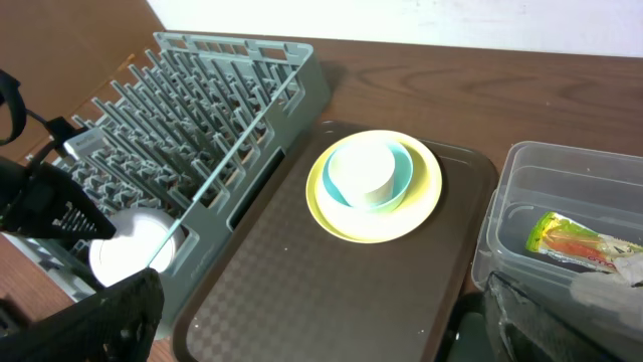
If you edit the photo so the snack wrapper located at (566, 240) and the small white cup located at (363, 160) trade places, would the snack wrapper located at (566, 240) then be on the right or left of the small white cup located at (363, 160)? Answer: Left.
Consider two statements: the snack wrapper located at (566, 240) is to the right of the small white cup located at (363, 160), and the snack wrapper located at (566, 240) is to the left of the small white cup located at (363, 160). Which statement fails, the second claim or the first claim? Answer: The second claim.
